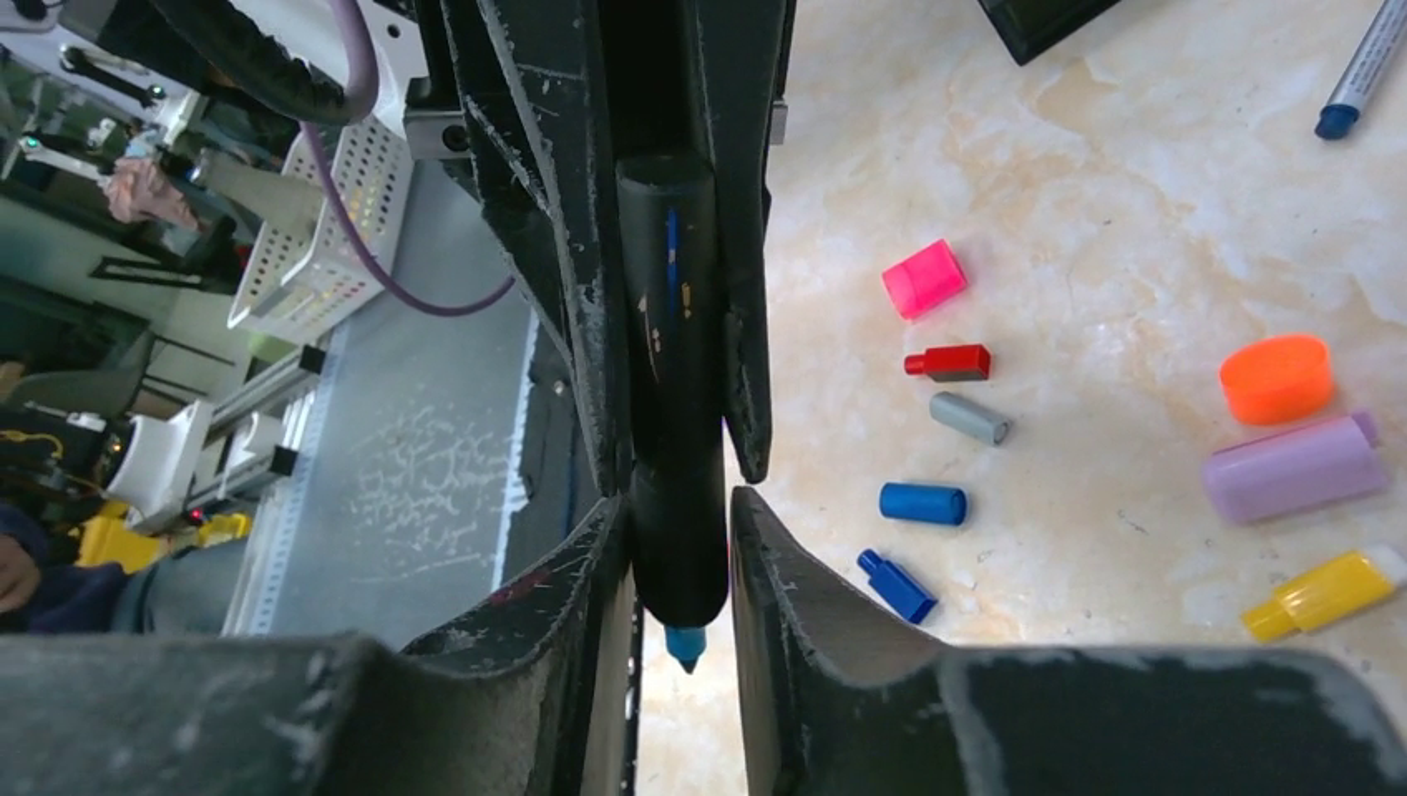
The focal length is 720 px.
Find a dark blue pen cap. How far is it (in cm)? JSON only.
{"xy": [925, 504], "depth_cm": 27.8}
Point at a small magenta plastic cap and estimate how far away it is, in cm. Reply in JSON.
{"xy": [925, 281], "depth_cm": 31.4}
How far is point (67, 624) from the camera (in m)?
0.790
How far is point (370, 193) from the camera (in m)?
0.757
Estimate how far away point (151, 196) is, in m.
2.739
